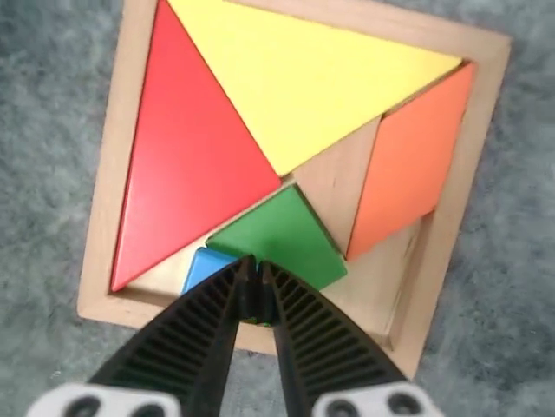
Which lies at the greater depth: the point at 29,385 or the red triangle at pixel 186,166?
the point at 29,385
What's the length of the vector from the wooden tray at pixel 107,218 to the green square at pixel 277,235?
2.2 inches
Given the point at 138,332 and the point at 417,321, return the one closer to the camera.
the point at 138,332
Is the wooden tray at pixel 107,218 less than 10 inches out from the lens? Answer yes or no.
yes
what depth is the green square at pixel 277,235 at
5.1 inches
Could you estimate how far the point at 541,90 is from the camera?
5.3 inches
